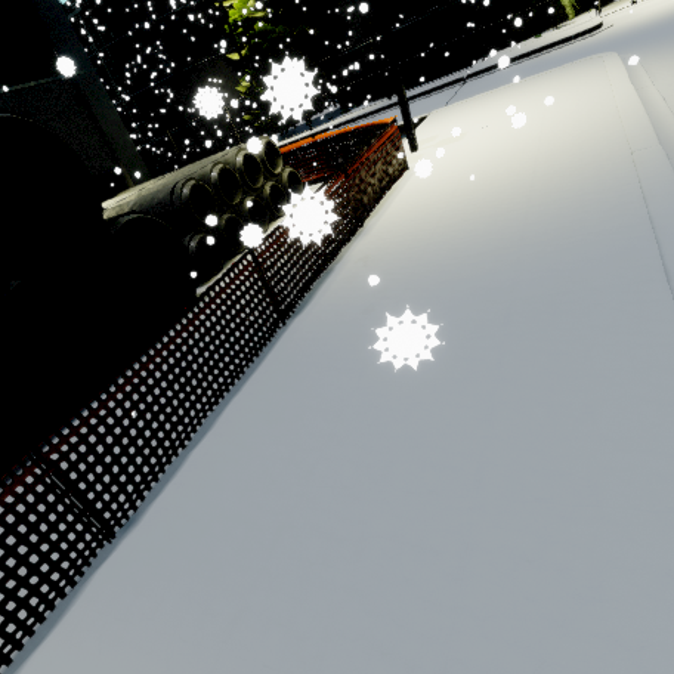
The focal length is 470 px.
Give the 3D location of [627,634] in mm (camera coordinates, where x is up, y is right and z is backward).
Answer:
(-1323, 1281, -2046)

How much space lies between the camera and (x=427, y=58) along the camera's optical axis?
27605 mm

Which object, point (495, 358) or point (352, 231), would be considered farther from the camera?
point (352, 231)

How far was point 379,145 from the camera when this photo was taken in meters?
9.81

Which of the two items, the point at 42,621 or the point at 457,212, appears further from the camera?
the point at 457,212

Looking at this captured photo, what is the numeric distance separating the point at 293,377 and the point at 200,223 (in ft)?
19.7

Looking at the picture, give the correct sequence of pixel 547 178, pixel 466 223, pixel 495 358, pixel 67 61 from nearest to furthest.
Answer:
pixel 495 358
pixel 67 61
pixel 466 223
pixel 547 178

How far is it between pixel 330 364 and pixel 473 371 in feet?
5.00

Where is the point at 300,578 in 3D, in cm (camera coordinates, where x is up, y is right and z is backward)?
(-151, -23, -281)

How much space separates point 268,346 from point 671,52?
13595 mm

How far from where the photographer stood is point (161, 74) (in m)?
34.1

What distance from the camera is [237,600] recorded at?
2.81 meters

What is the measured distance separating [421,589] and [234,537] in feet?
4.71

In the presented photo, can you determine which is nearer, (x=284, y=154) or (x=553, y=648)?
(x=553, y=648)

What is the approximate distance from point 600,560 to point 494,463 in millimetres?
866

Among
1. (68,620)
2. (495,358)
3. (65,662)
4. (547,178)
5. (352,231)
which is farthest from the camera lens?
(352,231)

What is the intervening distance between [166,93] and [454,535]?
38.9 meters

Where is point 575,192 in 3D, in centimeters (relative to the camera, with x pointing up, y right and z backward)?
(186, 313, -662)

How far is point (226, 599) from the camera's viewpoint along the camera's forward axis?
112 inches

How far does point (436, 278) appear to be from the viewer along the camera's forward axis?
584 centimetres

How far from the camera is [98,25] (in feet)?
108

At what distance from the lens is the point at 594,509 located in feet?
8.56

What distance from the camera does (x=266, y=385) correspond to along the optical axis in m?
5.03
